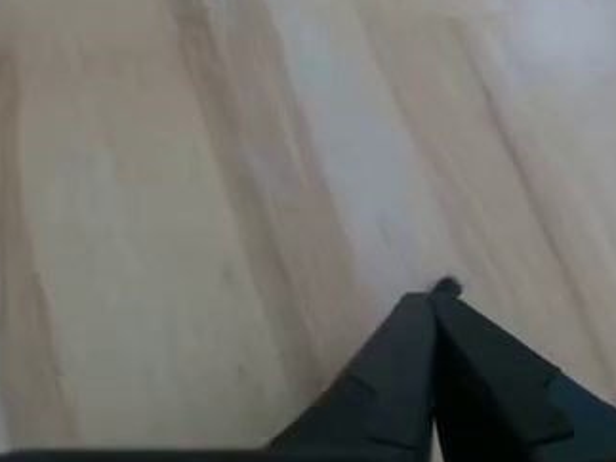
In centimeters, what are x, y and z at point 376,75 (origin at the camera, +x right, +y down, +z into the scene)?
(1.6, -3.7, 14.4)

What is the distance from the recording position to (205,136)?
0.422 ft

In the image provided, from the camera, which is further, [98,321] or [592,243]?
[592,243]

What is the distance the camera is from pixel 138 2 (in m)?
0.14

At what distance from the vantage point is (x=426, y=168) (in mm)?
138

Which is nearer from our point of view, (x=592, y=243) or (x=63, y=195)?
(x=63, y=195)

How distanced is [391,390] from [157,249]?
0.209ft

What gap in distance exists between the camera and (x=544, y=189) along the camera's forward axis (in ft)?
0.47

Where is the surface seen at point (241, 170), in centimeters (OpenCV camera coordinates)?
(-1.3, -1.2, 12.8)

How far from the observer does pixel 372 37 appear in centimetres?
14.7

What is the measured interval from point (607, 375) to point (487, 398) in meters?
0.08

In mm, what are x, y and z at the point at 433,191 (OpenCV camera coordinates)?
(28, -9, 136)

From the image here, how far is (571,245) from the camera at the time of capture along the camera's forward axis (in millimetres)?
140

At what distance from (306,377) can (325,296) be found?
16mm

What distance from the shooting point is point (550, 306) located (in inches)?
5.25

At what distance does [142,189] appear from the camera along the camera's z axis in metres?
0.12

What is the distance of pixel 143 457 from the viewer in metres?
0.04

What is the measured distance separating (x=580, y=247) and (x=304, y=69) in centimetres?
7.6

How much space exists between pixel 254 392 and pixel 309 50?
0.08 meters

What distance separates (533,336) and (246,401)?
0.06m

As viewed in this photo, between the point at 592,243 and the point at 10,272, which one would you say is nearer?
the point at 10,272
